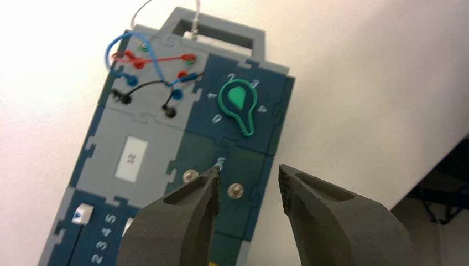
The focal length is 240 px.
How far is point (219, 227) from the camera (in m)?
0.271
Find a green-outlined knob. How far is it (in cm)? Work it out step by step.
Position in the image: (238, 93)
Edge pixels: (219, 105), (254, 108)
Size in the image = √((254 - 219)² + (108 - 105)²) = 35 px
Actual size ≈ 3.9 cm
Distance = focal length × actual size / size in the image = 240 × 3.9 / 35 = 26.7 cm
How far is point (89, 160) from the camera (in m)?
0.278
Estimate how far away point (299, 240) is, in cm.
11.5
